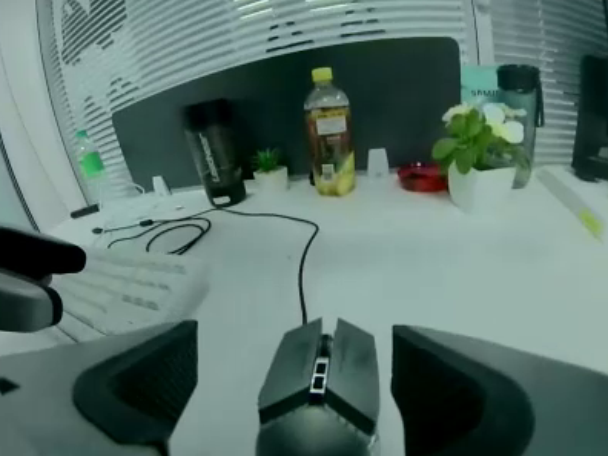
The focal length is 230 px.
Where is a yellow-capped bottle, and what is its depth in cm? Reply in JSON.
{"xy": [329, 106], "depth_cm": 31.8}
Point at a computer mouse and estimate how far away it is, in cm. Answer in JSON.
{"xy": [318, 398], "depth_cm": 9.3}
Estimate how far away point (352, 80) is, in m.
0.367
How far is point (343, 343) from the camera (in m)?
0.126
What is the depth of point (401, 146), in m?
0.402
